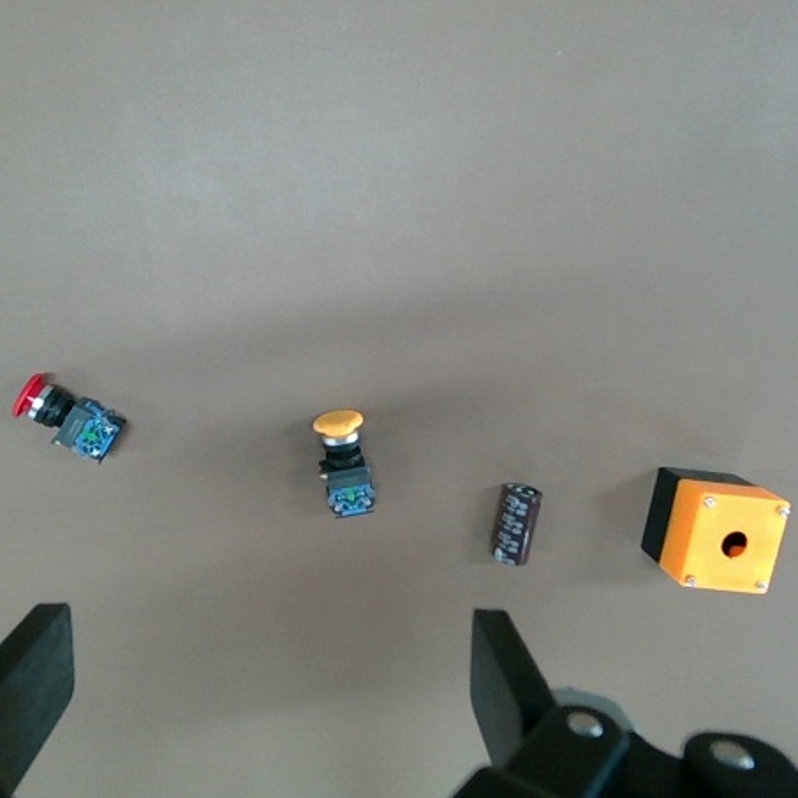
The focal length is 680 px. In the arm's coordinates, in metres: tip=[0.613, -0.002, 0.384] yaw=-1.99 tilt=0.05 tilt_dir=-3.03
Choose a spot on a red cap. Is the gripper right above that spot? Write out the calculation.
Red cap: pixel (34, 384)
Where the gripper would land: (291, 374)
Error right in the image ≈ -0.194 m
Error up in the image ≈ -0.001 m
Image right, in the arm's axes = (cos(yaw), sin(yaw)) = (cos(-1.99), sin(-1.99)) = (-0.407, -0.913)
Image up, in the arm's axes = (-sin(yaw), cos(yaw)) = (0.913, -0.407)
Move = error right · image right + error up · image up = -0.194 · (-0.407, -0.913) + (-0.001) · (0.913, -0.407) = (0.078, 0.178) m
Goal = tip + move = (0.613, -0.002) + (0.078, 0.178) = (0.691, 0.176) m
Length of the move = √(0.078² + 0.178²) = 0.194 m
Lined up (within 0.02 m)? 0.194 ≥ 0.02, so no
